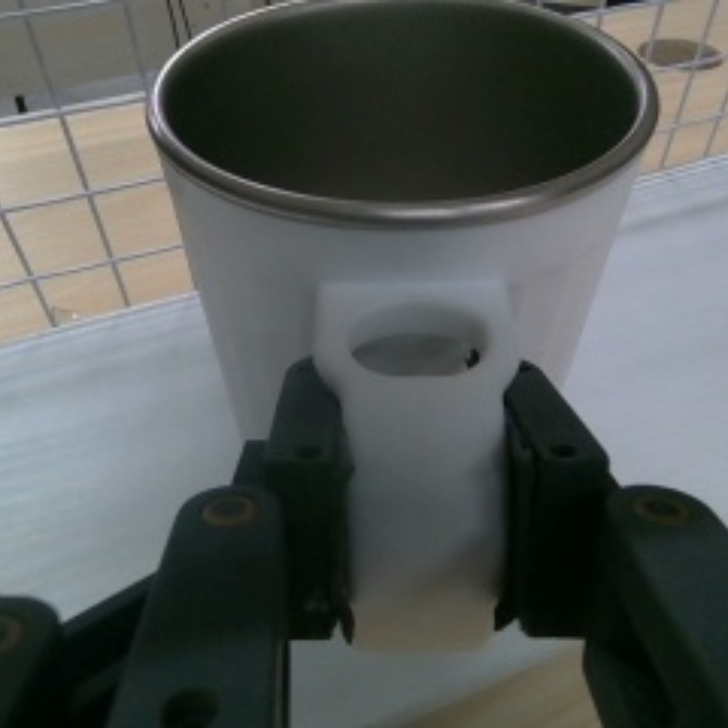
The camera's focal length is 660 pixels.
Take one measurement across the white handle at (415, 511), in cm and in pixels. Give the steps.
Physical span ≈ 4.6 cm
Edge pixels: (415, 283), (415, 650)
Apparent span = 650 - 283 = 367 px
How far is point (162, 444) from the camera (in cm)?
19.2
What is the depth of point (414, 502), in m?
0.075
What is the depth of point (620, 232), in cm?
26.1
